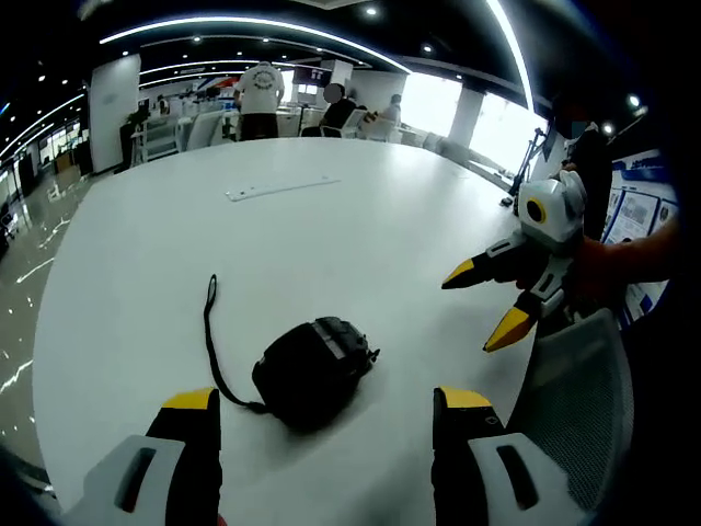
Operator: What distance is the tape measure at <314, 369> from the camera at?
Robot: ~0.140 m.
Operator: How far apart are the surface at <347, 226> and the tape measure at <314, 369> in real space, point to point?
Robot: ~0.316 m.
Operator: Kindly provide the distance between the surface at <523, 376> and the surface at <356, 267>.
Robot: ~0.303 m.
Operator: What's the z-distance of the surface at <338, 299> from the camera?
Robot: ~0.287 m.
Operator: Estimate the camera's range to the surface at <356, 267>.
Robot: ~0.337 m.
